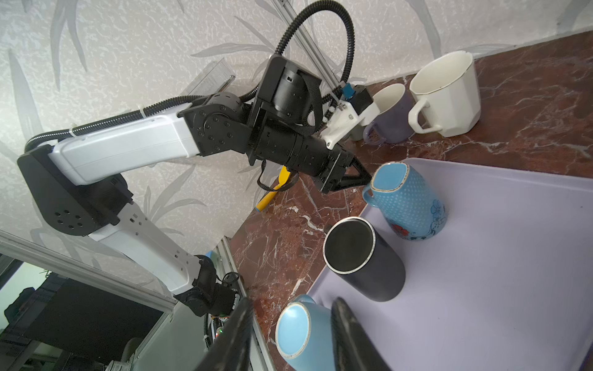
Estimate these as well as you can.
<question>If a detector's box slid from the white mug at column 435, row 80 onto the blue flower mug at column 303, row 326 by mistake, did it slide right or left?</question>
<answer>Left.</answer>
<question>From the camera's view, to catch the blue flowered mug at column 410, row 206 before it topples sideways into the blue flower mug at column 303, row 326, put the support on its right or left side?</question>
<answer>Left.</answer>
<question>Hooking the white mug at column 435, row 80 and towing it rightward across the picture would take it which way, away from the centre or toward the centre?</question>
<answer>Away from the centre.</answer>
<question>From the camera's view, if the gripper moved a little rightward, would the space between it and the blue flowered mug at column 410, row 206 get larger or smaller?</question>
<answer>Smaller.</answer>
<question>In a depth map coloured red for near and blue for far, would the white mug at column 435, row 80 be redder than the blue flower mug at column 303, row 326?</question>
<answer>No.</answer>
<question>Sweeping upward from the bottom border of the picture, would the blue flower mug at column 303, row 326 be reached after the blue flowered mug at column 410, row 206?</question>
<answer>No.</answer>
